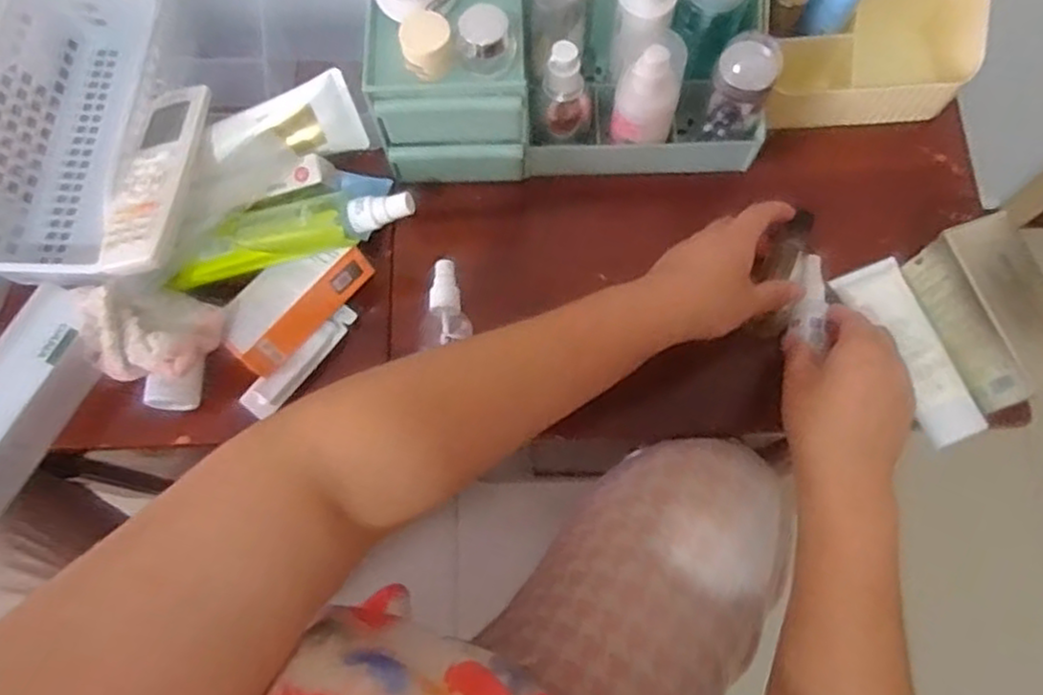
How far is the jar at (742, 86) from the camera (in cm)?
50.5
